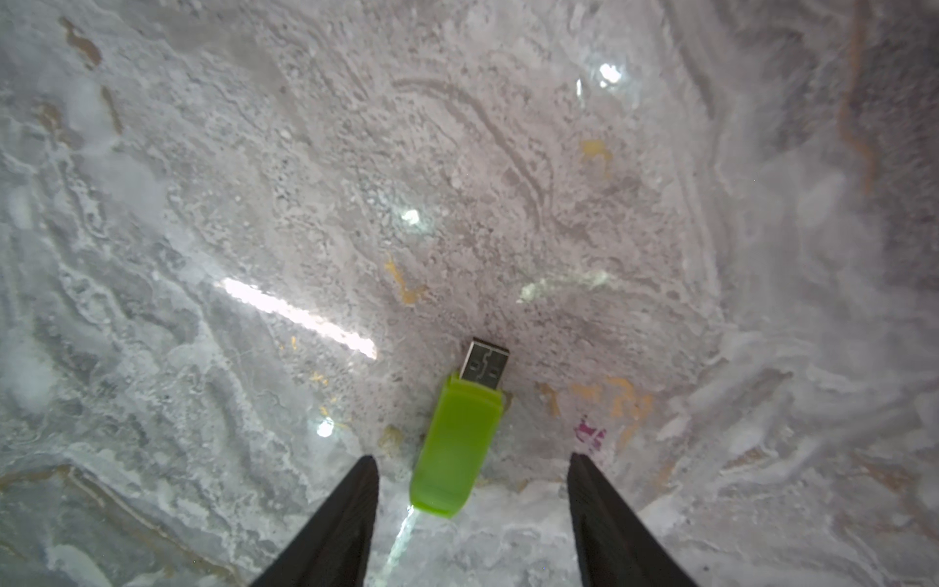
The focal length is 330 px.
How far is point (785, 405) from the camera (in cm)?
10.7
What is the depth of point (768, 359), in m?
0.103
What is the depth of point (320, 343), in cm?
9.9
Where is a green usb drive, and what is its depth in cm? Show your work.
Location: (458, 446)
Edges: (433, 513), (491, 344)
Size in the image = √((491 - 433)² + (513 - 344)²) = 179 px
Physical size ≈ 5.5 cm
Distance from the camera = focal length · physical size / size in the image = 330 · 5.5 / 179 = 10.1 cm
